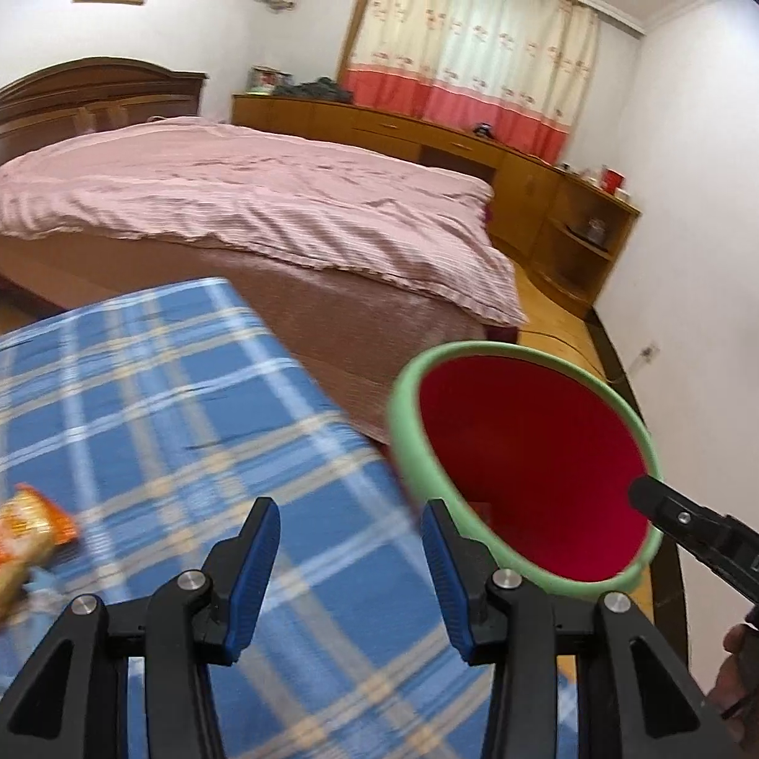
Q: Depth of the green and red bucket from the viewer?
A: 38.1 cm
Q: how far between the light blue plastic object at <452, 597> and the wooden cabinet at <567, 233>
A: 247.4 cm
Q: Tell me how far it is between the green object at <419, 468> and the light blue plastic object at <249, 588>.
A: 14.0 cm
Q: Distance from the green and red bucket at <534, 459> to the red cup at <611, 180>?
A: 253.9 cm
